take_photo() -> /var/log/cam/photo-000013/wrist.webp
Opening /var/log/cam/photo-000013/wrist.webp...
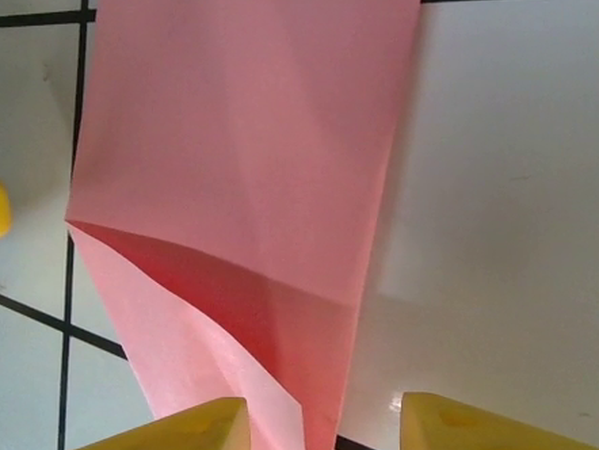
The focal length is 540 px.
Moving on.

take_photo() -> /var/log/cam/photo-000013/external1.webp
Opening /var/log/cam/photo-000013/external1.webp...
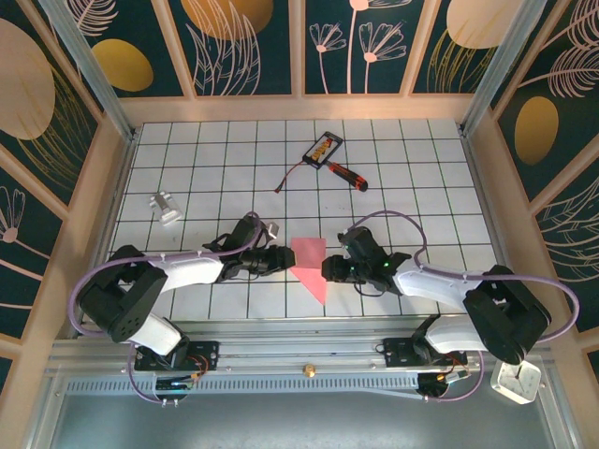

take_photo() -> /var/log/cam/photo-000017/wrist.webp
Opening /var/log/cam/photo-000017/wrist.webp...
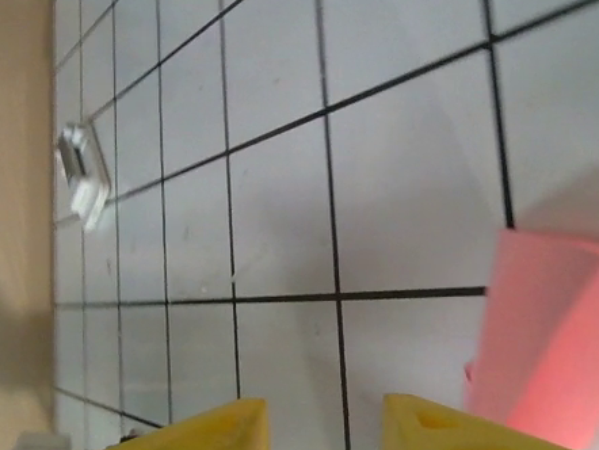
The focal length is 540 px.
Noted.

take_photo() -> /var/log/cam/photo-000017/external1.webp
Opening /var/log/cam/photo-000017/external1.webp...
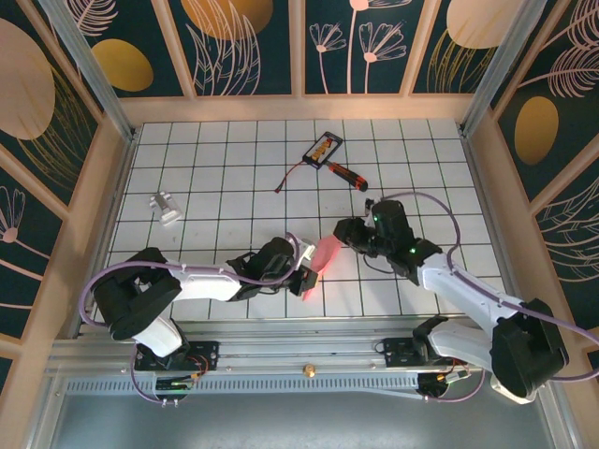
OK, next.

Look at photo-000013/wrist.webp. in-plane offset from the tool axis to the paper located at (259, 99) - Left: 1.5 cm; up: 4.2 cm.
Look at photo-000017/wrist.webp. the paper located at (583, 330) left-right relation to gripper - Right.
